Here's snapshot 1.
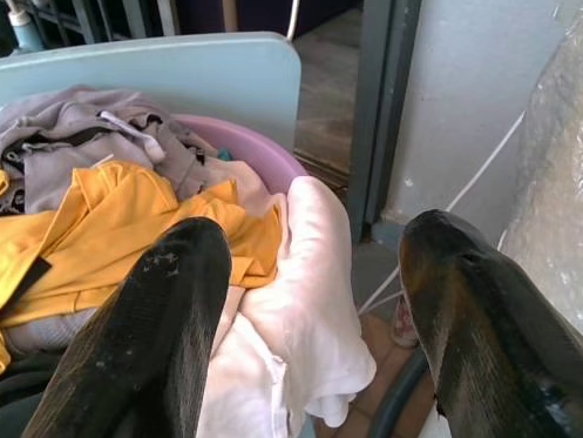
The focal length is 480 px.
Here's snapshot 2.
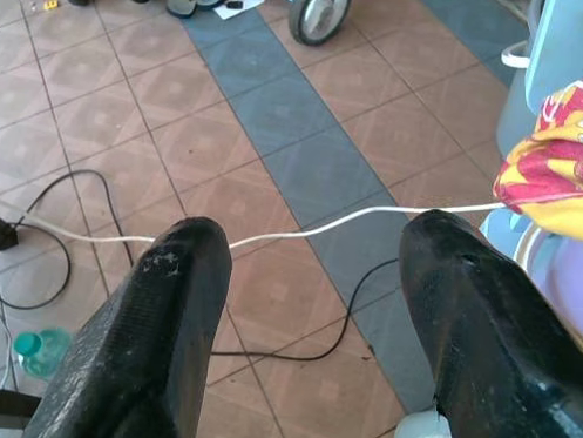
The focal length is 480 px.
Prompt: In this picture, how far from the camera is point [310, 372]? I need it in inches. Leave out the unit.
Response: 32.6

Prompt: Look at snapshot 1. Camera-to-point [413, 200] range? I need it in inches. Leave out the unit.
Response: 39.6

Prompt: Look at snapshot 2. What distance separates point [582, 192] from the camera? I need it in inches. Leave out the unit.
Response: 9.5

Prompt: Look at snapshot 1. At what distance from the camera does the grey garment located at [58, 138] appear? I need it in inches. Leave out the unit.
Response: 14.1

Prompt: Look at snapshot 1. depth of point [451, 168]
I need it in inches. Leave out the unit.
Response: 36.3

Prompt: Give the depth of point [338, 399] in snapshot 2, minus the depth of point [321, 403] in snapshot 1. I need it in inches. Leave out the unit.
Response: 17.4

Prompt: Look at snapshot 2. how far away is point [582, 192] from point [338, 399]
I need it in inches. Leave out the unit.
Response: 25.6

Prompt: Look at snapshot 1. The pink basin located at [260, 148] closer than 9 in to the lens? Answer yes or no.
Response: No

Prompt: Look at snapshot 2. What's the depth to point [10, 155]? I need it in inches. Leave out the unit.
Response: 42.4

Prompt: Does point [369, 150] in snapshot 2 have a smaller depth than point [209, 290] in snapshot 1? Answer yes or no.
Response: No

